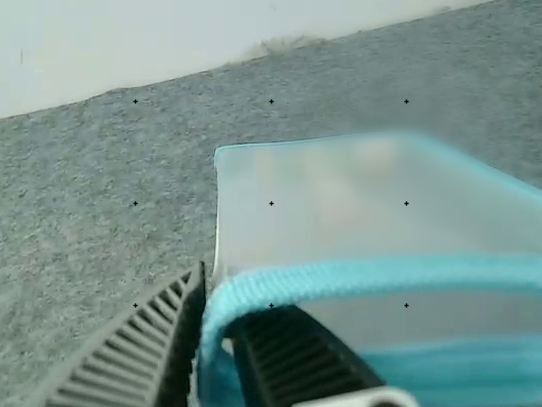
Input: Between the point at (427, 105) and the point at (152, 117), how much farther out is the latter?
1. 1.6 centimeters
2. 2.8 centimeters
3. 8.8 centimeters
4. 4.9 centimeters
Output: 4
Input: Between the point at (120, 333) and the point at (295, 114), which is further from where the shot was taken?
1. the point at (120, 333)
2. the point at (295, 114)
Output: 2
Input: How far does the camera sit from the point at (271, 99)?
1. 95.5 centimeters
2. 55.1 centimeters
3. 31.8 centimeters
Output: 3
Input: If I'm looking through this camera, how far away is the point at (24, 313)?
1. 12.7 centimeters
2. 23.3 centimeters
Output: 2
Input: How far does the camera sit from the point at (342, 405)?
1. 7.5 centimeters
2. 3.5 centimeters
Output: 1
